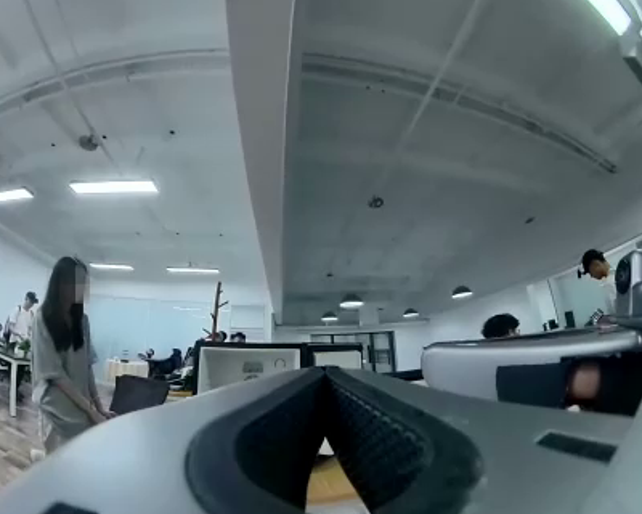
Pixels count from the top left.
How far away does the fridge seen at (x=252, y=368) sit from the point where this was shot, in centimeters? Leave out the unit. 99.7
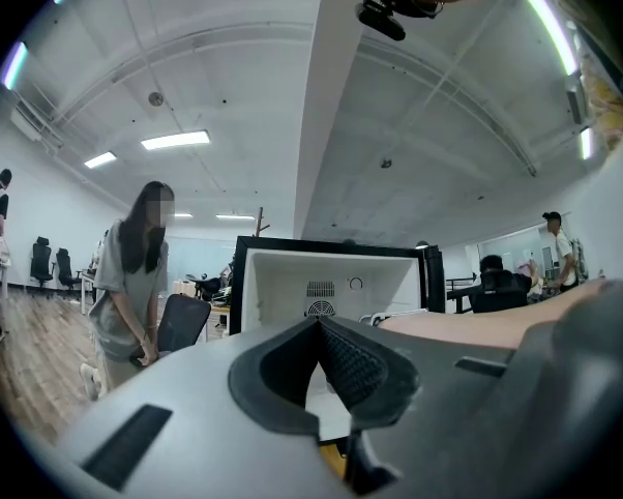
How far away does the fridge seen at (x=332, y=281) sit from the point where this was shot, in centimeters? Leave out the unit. 49.1
